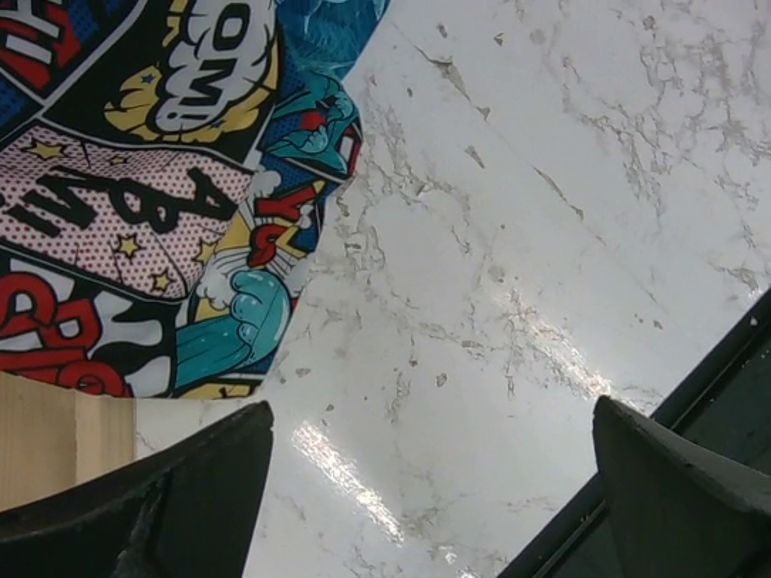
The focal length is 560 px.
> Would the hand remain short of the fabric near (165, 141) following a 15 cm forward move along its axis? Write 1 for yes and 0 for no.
1
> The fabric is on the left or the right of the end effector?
left
